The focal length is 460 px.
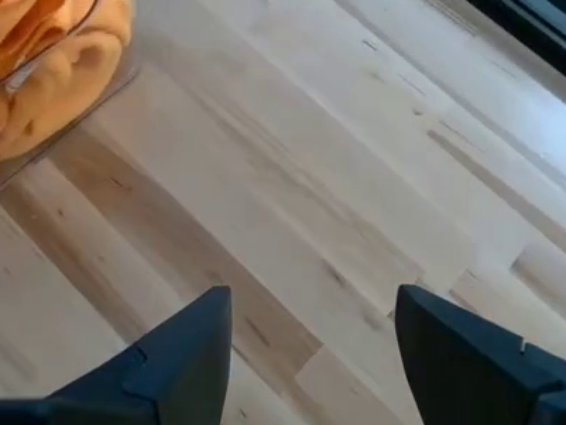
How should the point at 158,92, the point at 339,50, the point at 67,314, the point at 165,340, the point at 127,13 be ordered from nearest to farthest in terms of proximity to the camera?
the point at 165,340, the point at 67,314, the point at 127,13, the point at 158,92, the point at 339,50

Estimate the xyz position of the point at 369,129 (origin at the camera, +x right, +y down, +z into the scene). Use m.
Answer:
(0.067, -0.065, 0.364)

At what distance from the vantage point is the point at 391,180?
0.350m

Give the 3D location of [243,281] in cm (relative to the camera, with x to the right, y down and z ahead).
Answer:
(-2.7, 4.7, 30.9)

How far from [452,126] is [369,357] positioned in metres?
0.198

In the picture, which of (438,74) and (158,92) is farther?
(438,74)

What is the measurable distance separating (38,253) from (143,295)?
76 millimetres

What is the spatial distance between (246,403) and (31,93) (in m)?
0.232

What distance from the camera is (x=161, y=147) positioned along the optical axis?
1.107 ft

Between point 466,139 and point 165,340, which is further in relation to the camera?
point 466,139

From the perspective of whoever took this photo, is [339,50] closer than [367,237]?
No

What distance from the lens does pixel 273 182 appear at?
33.8 centimetres

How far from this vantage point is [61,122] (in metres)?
0.310

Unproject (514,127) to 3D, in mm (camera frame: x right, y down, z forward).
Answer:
(190, -69, 380)

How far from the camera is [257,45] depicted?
14.96 inches

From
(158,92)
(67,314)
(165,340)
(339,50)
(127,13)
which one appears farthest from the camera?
(339,50)

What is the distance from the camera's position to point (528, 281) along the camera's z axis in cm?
33.2

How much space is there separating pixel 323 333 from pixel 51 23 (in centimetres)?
24.6

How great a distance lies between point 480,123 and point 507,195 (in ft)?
0.211

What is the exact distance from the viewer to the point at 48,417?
34 mm

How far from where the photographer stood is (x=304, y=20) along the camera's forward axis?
0.395 meters

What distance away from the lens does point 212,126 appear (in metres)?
0.349

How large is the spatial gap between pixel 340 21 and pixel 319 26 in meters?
0.020
